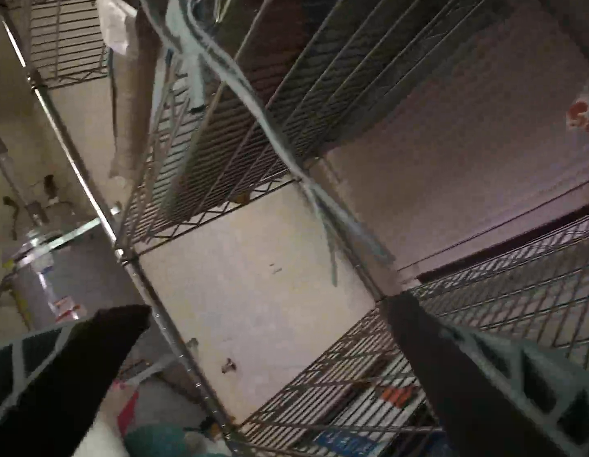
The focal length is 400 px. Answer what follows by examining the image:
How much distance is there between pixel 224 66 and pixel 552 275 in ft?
2.113

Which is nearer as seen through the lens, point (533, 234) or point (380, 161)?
point (533, 234)

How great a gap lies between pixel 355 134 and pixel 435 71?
0.241 metres

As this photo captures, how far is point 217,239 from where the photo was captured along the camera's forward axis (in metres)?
1.501

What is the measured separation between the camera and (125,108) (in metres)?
0.502

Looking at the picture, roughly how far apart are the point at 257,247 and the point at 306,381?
0.639m

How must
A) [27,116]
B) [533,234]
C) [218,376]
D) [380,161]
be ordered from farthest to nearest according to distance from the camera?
[27,116] > [218,376] > [380,161] > [533,234]

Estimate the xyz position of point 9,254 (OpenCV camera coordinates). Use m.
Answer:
(-1.647, 0.163, 2.090)

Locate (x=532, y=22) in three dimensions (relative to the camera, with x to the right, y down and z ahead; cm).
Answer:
(38.4, -32.4, 58.4)

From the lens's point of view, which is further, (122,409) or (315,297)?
(315,297)

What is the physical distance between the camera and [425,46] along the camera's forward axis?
590 mm

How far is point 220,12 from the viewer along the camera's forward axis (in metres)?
0.256

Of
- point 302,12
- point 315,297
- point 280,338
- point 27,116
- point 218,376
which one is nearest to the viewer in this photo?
point 302,12

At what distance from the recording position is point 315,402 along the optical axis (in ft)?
2.011

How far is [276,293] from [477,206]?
742 mm

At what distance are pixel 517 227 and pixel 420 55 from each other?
0.383 m

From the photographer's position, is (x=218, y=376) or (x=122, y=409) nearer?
(x=122, y=409)

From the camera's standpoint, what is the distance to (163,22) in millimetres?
263

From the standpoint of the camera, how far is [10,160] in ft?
7.270

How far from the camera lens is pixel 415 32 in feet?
1.739

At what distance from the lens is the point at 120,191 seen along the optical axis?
207.4 centimetres

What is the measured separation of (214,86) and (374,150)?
2.042 ft

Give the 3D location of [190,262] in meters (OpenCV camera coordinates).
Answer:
(-0.476, 0.157, 1.800)
